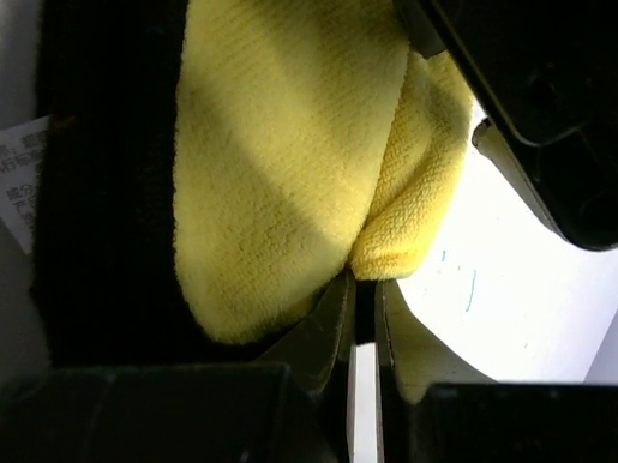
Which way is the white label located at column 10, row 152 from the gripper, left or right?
left
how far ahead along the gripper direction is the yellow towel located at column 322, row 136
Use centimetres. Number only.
0.6
